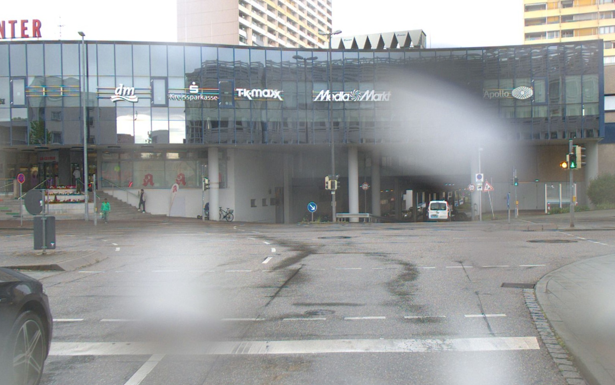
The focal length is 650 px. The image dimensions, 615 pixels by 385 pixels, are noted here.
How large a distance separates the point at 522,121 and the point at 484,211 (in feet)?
33.9

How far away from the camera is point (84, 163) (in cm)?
5297

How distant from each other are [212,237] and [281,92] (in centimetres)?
2677

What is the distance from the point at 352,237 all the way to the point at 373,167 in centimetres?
3907

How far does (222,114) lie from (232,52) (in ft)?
14.7

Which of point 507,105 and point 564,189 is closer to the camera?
point 507,105

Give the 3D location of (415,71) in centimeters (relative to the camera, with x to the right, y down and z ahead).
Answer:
(842, -897, 4987)

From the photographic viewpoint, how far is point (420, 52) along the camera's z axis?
49896 mm

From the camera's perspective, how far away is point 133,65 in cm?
4596

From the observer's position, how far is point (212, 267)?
41.4 feet

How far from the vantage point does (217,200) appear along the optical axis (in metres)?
50.4

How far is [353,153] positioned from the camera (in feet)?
173

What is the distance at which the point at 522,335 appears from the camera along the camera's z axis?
20.4ft

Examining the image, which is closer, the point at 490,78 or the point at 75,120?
the point at 75,120

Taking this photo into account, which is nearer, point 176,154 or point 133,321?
point 133,321

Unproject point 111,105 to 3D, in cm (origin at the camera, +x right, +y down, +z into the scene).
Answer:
(-1382, -584, 4582)

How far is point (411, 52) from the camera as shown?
49797 mm

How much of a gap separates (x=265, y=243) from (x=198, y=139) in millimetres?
28745

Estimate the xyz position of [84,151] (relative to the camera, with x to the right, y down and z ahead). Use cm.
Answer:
(-1830, -318, 5322)

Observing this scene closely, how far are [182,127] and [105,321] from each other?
132 ft

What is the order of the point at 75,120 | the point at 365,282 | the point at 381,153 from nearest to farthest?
the point at 365,282 → the point at 75,120 → the point at 381,153

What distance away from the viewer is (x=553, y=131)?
48.6 meters

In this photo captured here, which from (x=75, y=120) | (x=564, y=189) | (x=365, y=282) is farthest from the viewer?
(x=564, y=189)
